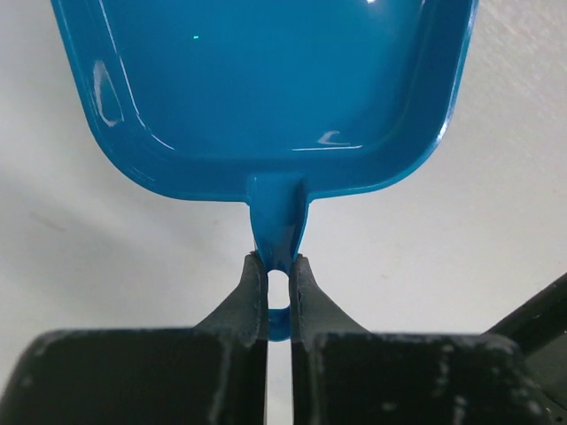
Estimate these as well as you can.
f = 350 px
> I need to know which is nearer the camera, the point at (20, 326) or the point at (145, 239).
point at (145, 239)
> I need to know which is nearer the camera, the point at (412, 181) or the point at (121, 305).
point at (412, 181)
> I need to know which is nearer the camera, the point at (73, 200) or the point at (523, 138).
point at (523, 138)
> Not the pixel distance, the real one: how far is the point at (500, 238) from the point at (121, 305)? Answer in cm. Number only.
28.8
